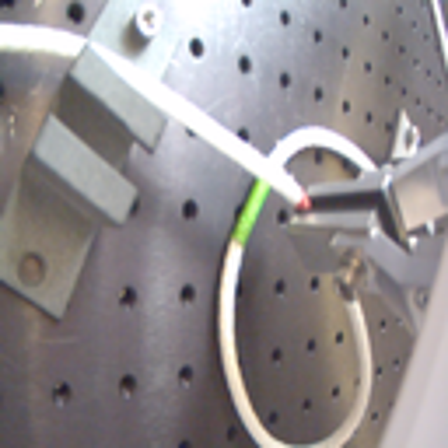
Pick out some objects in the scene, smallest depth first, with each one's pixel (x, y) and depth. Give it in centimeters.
1. gray metal bracket: [68, 183]; 8.6 cm
2. metal screw: [33, 267]; 10.8 cm
3. metal screw: [148, 19]; 12.0 cm

